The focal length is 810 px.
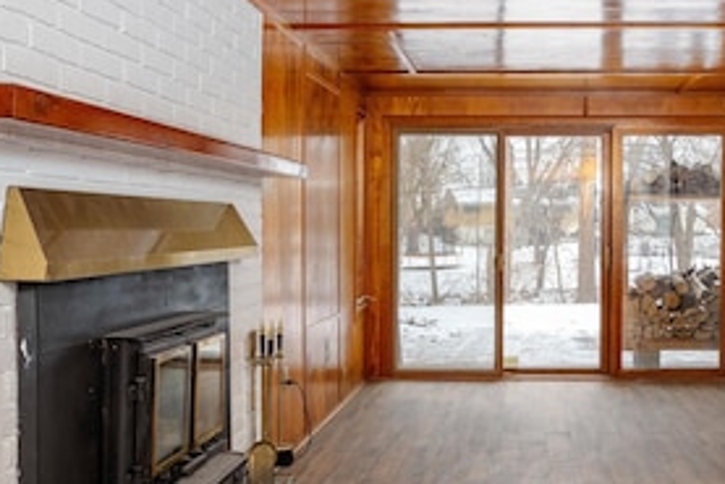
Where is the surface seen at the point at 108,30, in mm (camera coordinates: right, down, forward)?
(-752, -656, 2691)

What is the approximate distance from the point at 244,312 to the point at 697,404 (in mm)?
3297

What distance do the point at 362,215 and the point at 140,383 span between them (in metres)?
3.98

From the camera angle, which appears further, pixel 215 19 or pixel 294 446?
pixel 294 446

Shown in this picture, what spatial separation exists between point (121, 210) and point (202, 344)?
23.6 inches

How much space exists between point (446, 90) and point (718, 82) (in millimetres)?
2087

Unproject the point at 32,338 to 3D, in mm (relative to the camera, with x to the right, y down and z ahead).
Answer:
(-793, 238, 2248)

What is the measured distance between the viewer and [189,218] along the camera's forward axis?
3030 mm

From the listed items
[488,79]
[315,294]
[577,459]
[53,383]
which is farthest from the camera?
[488,79]

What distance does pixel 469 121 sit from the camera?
6.37 metres

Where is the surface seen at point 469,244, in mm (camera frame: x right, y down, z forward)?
(878, 21, 6462)

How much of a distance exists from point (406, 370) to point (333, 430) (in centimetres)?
159

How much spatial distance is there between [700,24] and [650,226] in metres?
2.48

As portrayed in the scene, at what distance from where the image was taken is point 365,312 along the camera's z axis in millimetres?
6492

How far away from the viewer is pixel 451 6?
13.1 ft

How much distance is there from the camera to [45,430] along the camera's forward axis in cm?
229

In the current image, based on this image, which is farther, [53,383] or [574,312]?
[574,312]

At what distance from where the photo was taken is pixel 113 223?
253 cm

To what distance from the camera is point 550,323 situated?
21.3ft

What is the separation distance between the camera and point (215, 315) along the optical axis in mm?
3120

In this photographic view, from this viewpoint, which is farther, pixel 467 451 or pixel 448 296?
pixel 448 296

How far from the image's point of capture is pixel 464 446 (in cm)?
455

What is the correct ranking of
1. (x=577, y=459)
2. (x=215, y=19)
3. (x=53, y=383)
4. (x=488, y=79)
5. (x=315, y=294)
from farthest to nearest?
(x=488, y=79) > (x=315, y=294) > (x=577, y=459) > (x=215, y=19) > (x=53, y=383)
